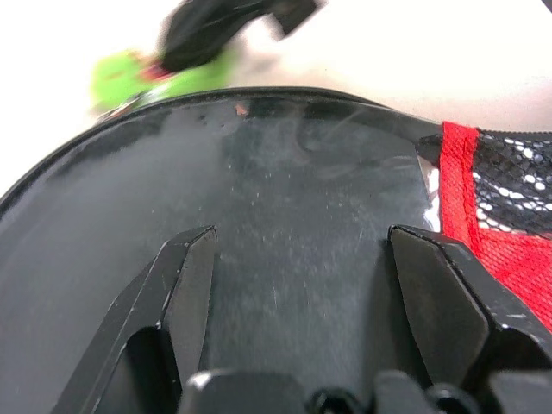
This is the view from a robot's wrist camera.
(1) What's the distance to the case at pixel x=294, y=172 from the camera position? Roughly is fine.
Solution: 129 millimeters
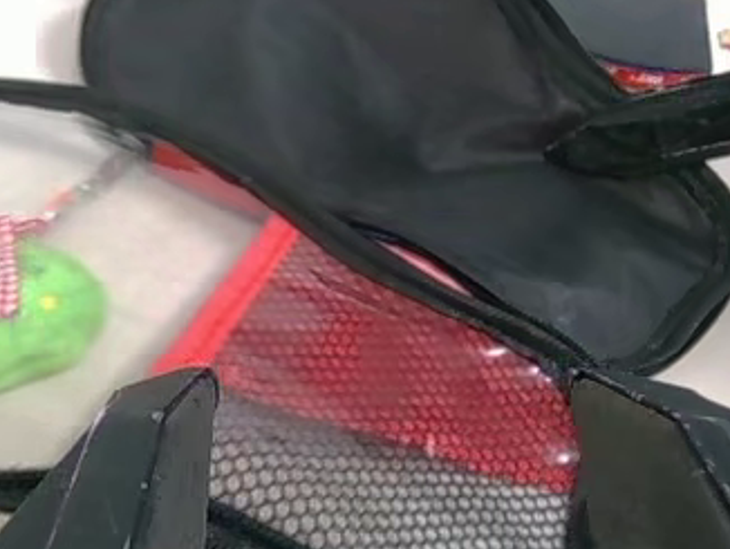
(2) What's the distance to the point at x=350, y=249 from the camera position? Roughly is fine.
Solution: 266 millimeters
